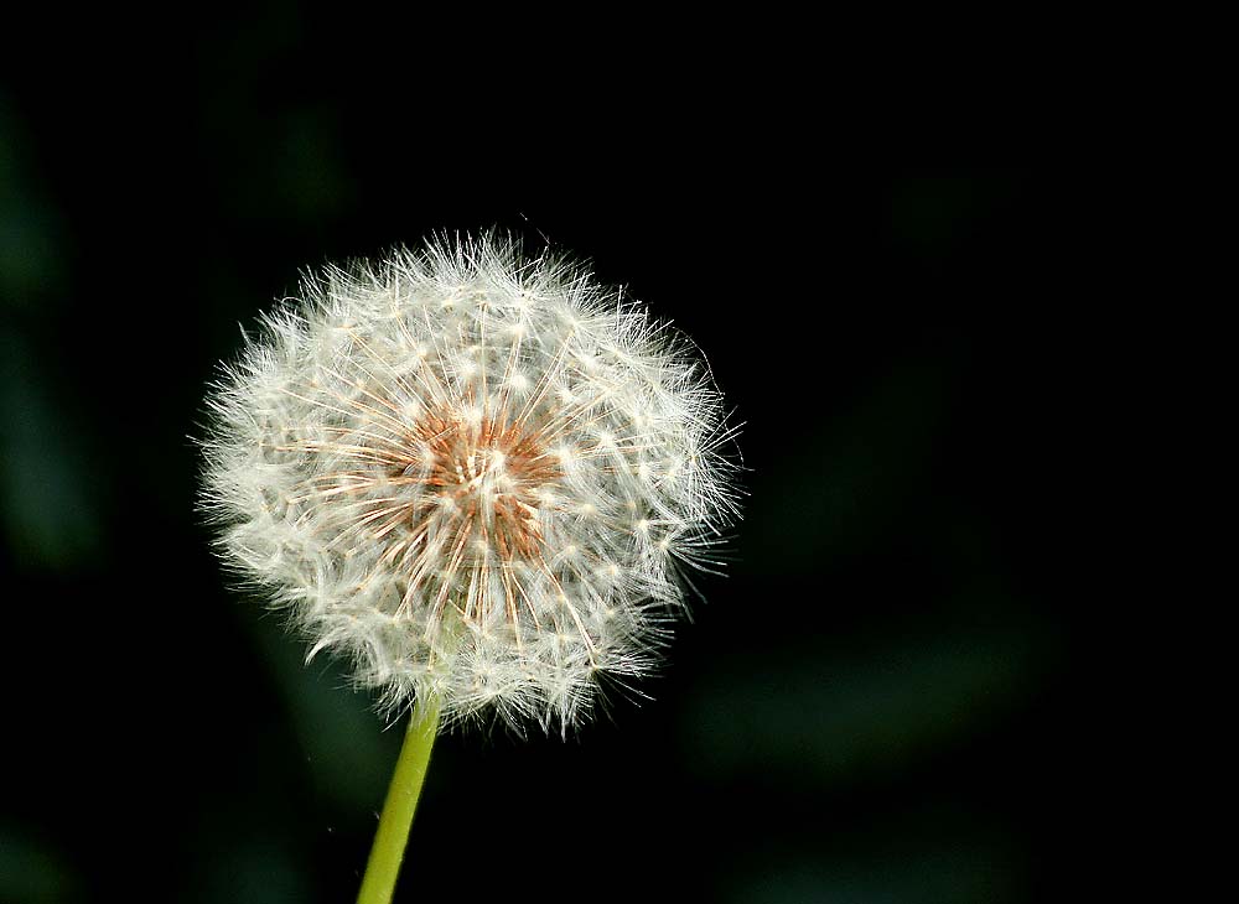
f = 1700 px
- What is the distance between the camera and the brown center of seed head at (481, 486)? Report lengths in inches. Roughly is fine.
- About 5 in
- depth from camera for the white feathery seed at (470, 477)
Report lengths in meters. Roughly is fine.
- About 0.14 m
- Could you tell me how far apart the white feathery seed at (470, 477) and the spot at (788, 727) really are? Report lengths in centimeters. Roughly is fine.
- About 6 cm
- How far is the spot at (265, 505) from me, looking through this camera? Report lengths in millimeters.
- About 141 mm
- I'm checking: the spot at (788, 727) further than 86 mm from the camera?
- Yes
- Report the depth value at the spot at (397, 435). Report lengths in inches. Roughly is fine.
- About 6 in
